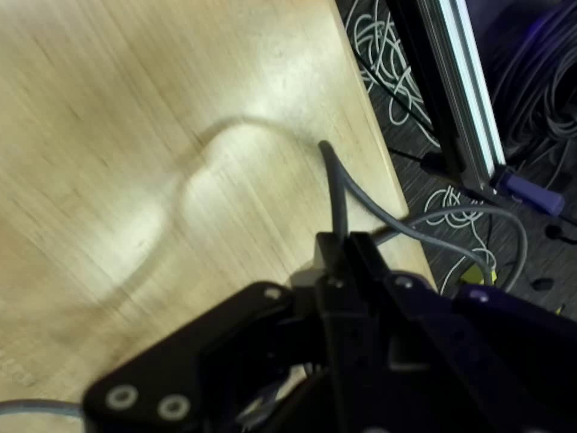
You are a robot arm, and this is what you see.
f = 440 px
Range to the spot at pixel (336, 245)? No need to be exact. 0.15 m
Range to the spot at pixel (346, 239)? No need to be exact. 0.17 m
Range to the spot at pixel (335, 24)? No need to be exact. 0.23 m
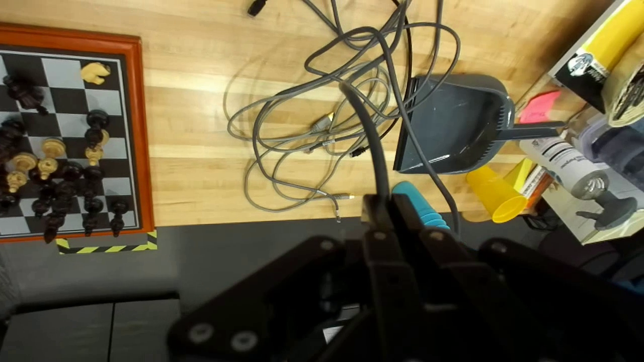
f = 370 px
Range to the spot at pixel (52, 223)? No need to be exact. 0.53 m
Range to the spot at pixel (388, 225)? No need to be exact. 0.14 m
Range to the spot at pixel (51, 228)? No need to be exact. 0.53 m
